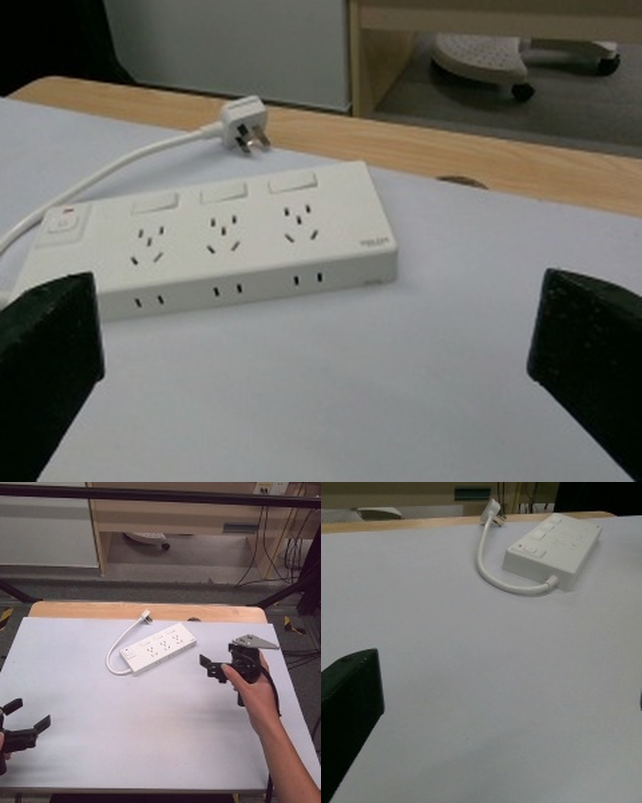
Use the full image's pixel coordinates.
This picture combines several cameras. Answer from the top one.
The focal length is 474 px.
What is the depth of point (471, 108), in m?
1.56
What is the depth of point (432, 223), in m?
0.29
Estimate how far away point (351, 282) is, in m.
0.26
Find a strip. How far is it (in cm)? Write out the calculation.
Position in the image: (221, 251)
Opposite edges: (22, 271), (386, 219)
Size in pixels = sqrt((386 - 22)**2 + (271 - 219)**2) = 368 px
Physical size ~ 20.9 cm
Distance = focal length * physical size / size in pixels = 474 * 20.9 / 368 = 26.9 cm
